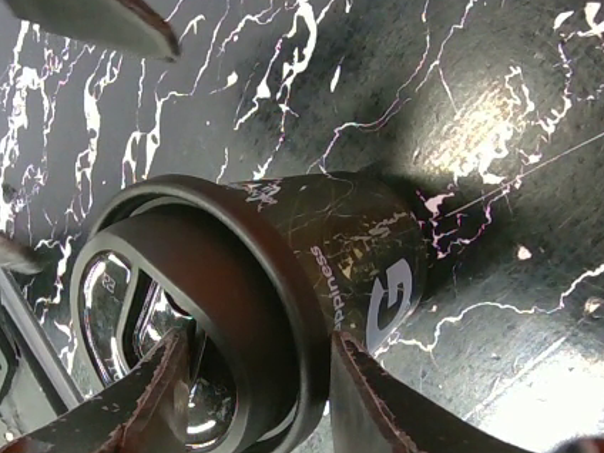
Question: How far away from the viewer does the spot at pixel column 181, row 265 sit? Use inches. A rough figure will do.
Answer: 5 inches.

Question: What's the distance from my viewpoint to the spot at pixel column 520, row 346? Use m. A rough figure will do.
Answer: 0.20 metres.

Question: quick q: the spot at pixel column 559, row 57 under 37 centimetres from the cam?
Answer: Yes.

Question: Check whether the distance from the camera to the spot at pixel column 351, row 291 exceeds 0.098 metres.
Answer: Yes.

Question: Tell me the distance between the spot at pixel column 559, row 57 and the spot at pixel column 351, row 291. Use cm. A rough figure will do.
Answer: 10 centimetres.

